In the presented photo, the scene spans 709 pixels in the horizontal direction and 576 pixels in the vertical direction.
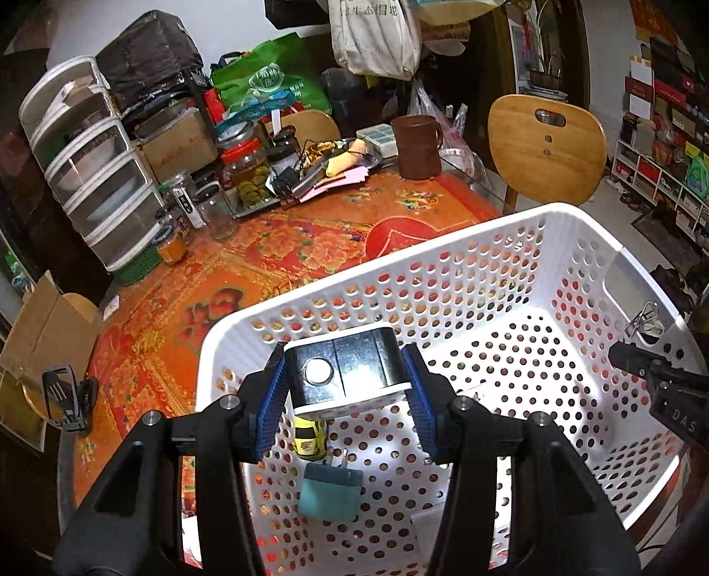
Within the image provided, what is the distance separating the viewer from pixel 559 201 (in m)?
0.695

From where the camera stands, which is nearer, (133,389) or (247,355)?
(247,355)

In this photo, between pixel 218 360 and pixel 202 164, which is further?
pixel 202 164

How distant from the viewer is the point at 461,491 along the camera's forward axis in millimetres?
44

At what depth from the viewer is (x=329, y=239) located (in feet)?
1.424

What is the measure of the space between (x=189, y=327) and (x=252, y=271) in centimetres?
14.2

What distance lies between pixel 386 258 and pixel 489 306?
0.130 meters

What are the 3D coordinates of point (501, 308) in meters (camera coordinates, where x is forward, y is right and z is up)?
(0.246, 0.146, -0.021)

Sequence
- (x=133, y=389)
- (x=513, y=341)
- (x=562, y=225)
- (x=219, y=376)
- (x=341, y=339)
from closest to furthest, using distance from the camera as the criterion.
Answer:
(x=341, y=339), (x=219, y=376), (x=562, y=225), (x=513, y=341), (x=133, y=389)

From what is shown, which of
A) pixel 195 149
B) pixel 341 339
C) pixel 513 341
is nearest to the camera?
pixel 341 339

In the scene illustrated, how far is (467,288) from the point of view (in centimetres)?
22.1

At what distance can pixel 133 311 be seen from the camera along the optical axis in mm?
449

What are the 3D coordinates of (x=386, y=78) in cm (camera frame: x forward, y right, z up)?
(76.6, 12.2, 74.4)

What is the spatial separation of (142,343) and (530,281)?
58.2 cm

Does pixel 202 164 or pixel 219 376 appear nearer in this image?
pixel 219 376

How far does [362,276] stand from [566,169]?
2.827 feet

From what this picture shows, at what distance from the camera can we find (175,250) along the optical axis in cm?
50.0

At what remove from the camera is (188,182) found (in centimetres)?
51.6

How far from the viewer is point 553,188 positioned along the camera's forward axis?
68.5 cm

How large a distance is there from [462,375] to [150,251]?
2.248 feet

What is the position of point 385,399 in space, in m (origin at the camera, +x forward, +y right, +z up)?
(0.100, 0.012, -0.043)

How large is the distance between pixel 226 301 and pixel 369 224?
0.259 m

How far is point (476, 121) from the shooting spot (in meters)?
0.790
